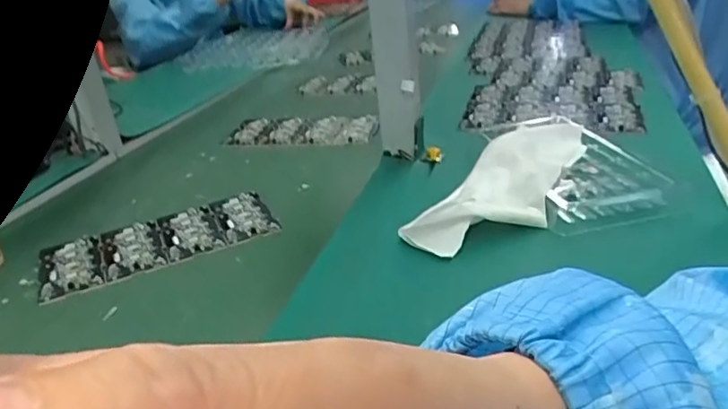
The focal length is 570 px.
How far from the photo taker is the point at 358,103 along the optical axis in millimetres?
1031

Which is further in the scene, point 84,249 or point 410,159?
point 410,159

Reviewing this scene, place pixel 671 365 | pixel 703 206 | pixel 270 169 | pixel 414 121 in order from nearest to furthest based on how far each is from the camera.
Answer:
pixel 671 365 → pixel 703 206 → pixel 414 121 → pixel 270 169

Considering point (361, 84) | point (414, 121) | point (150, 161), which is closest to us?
point (414, 121)

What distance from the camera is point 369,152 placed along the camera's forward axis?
0.743m

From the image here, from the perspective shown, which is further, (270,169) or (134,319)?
(270,169)

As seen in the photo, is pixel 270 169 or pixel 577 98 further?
pixel 577 98

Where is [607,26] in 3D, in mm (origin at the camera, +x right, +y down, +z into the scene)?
(605, -442, 1405)

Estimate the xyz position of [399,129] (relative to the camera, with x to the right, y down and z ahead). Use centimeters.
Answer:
(4.0, -8.5, 63.8)

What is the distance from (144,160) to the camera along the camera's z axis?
0.823m

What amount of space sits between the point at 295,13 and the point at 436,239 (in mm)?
1379

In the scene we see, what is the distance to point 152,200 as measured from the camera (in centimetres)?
70.5

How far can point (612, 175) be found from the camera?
1.857 ft

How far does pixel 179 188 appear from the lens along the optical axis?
726 mm

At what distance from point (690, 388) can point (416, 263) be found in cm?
36.3

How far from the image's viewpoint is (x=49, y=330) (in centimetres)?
46.0

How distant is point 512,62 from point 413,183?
51.3 cm

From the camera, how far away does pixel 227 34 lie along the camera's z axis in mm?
1939

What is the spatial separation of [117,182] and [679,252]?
2.202 ft

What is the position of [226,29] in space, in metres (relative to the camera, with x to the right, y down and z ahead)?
(-0.473, -0.602, 1.943)

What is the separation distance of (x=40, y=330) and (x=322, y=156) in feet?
1.280

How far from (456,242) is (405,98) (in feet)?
0.693

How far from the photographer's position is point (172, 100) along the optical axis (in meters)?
1.188
